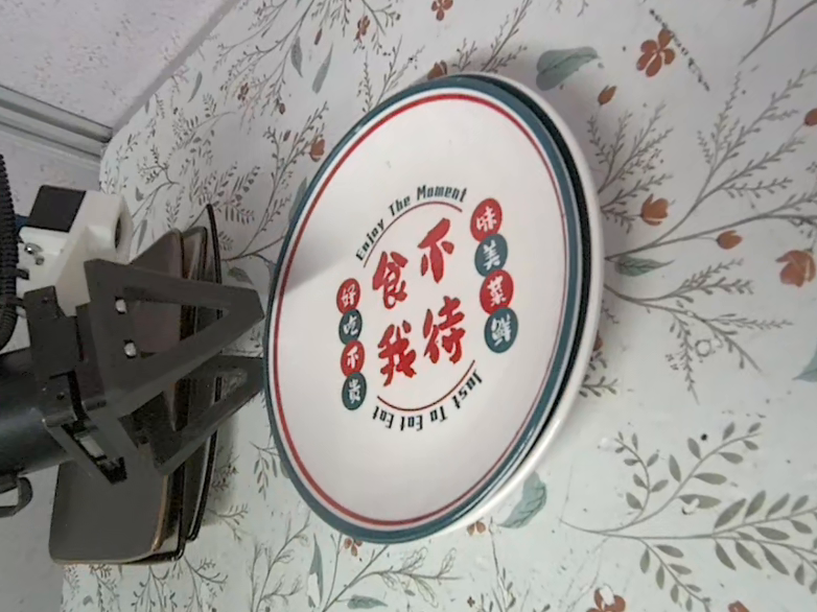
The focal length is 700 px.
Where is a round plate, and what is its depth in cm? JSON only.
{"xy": [426, 338], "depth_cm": 33.6}
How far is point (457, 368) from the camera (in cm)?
31.7
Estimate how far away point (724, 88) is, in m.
0.253
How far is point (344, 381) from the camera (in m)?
0.373
